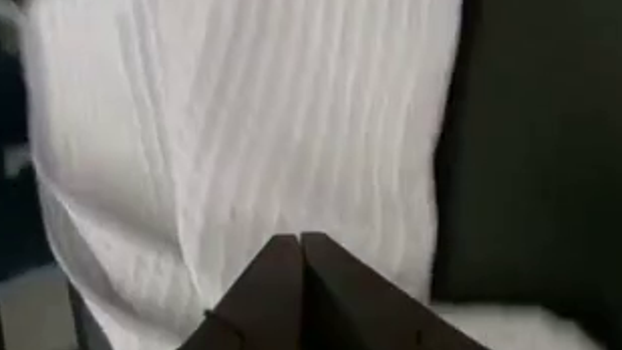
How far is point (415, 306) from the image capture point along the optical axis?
79 millimetres

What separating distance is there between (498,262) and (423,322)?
10.5 cm

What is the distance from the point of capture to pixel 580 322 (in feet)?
0.54

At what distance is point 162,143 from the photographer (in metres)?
0.23

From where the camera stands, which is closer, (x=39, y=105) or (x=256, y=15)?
(x=256, y=15)

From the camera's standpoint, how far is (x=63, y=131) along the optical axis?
9.97 inches

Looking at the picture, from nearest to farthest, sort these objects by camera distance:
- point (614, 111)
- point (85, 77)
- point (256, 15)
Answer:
1. point (614, 111)
2. point (256, 15)
3. point (85, 77)

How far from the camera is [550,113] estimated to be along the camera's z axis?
163 mm

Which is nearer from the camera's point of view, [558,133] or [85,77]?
[558,133]

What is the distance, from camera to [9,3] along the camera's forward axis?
0.895 feet

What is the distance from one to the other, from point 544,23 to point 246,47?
0.273 ft

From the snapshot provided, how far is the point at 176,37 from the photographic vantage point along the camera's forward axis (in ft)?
0.70

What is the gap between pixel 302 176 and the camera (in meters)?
0.18

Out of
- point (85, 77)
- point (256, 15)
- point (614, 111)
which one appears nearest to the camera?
point (614, 111)

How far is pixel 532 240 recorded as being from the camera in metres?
0.17

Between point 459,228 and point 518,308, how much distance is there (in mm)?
24

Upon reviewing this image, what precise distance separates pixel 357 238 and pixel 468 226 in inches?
1.13

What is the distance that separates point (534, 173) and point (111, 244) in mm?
147

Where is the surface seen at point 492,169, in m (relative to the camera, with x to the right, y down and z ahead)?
(0.045, -0.001, 0.172)

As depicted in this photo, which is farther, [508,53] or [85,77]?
[85,77]

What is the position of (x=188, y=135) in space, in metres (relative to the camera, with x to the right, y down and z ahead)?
(-0.039, -0.012, 0.203)

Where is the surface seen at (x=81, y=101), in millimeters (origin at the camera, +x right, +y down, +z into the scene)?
(-90, -29, 246)
